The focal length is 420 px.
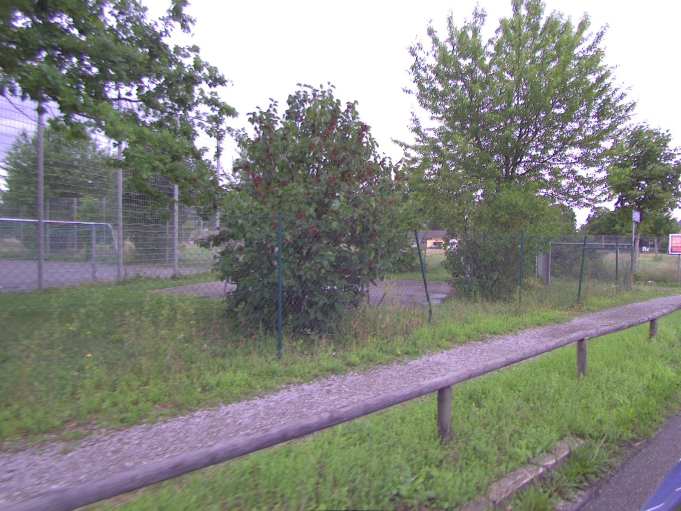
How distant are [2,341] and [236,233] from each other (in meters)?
3.55

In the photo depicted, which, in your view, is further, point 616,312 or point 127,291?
point 127,291

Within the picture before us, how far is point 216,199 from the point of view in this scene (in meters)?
6.63

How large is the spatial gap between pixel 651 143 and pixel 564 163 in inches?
291

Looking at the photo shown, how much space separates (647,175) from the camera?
1814 centimetres

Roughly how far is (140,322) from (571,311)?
9037 mm

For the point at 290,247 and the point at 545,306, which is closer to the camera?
the point at 290,247

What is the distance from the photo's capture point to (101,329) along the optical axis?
660 centimetres

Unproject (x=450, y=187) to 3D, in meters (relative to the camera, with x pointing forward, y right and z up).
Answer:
(12.11, 3.17, 1.90)

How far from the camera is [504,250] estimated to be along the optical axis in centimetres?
1212

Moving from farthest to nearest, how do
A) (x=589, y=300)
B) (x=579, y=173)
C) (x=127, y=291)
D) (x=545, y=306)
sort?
(x=579, y=173) > (x=127, y=291) > (x=589, y=300) > (x=545, y=306)

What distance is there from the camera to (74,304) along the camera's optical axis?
31.9 feet

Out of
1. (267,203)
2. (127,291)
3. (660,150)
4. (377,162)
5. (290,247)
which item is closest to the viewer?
(290,247)

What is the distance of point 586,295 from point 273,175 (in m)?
8.89

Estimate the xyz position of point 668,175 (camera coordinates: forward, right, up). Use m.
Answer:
(18.29, 14.59, 3.43)

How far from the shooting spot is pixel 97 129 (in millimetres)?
5765

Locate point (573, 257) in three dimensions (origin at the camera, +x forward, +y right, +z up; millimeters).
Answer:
(19493, 10936, -94)

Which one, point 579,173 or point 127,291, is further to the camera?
point 579,173

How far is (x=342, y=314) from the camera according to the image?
23.7 feet

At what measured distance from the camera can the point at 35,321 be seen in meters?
7.49

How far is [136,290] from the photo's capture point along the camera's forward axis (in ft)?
41.4

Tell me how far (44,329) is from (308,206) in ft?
15.3

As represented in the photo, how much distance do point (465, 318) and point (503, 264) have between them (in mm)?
4229
